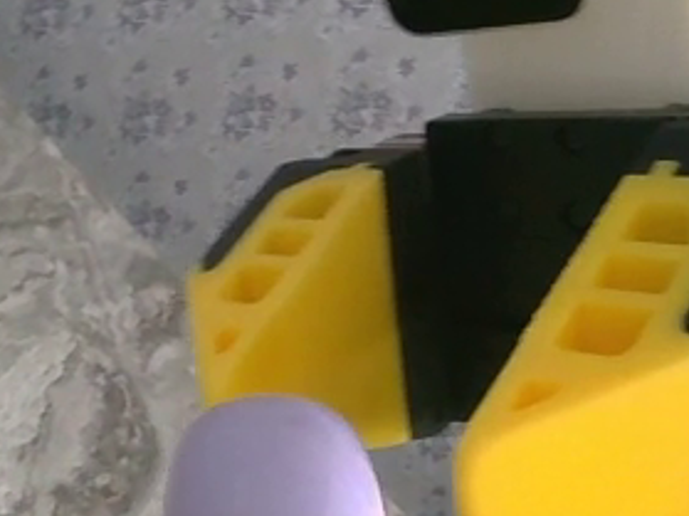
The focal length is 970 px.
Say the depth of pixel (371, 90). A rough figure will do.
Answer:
28 inches
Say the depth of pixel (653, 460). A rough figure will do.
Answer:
5 inches
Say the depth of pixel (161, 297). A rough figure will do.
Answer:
26 inches
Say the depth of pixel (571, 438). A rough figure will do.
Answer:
5 inches
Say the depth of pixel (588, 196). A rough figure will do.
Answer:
7 inches
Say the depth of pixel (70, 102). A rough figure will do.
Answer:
30 inches
